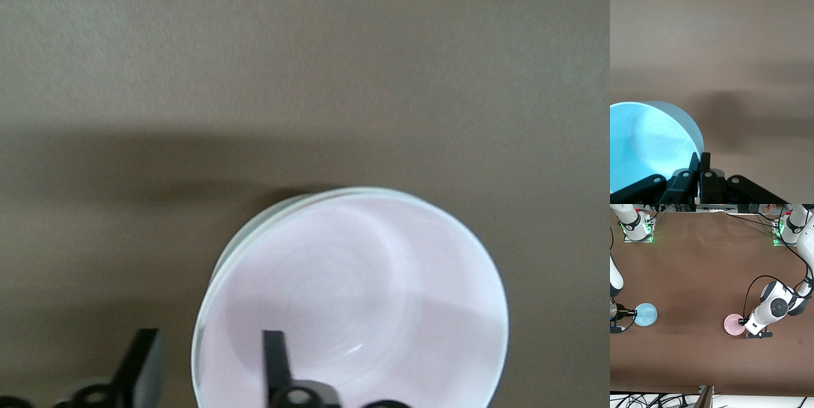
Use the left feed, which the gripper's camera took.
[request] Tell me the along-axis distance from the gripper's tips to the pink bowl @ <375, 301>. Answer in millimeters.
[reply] 57 mm
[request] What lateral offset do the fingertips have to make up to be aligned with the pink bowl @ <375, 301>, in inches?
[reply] 2.8 in to the right
